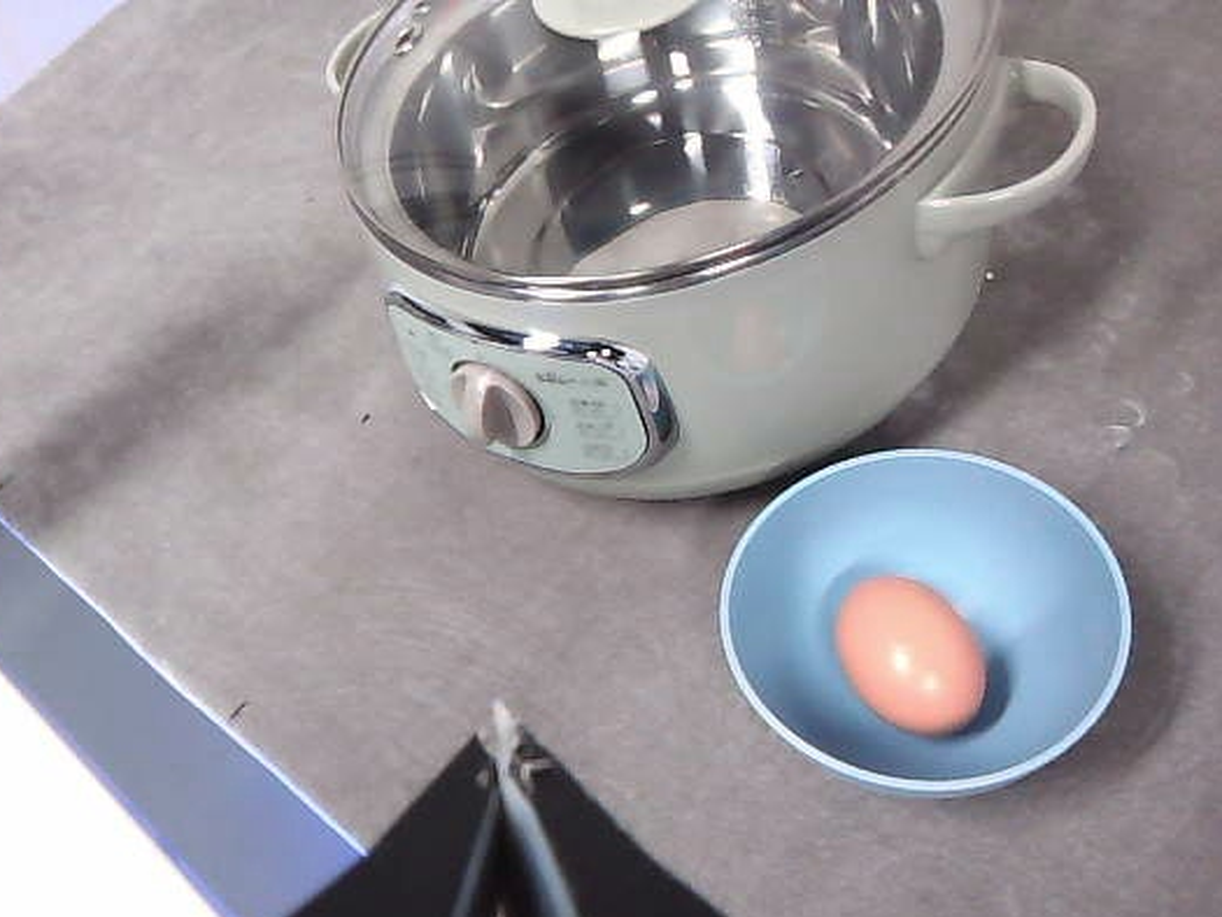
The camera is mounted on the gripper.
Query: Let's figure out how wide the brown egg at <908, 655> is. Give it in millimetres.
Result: 56 mm
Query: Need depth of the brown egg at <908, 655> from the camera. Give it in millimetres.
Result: 344 mm
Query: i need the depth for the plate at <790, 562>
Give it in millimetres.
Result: 373 mm
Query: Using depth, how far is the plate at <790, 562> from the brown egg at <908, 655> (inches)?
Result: 2.0 in
